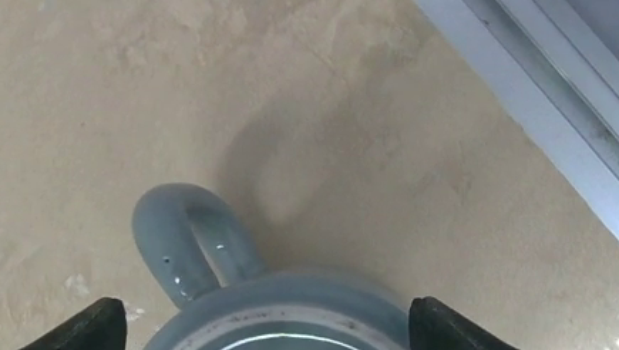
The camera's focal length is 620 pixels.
**Question:** Checking: how far is the surface at (135, 127) from my camera right now? I need it in mm.
**Answer:** 249 millimetres

**Question:** Kindly provide the distance between the surface at (135, 127) and the surface at (434, 205). I need it in mm.
**Answer:** 122 millimetres

**Question:** In this photo, does the surface at (434, 205) lie less than 100 millimetres from the point the shot was taken from? Reply YES or NO.
**Answer:** NO

**Question:** Is the surface at (347, 333) nearer the camera than the surface at (382, 60) is? Reply YES or NO.
**Answer:** YES

**Question:** What's the range from the camera to the surface at (207, 179)? I need it in mm.
**Answer:** 246 millimetres

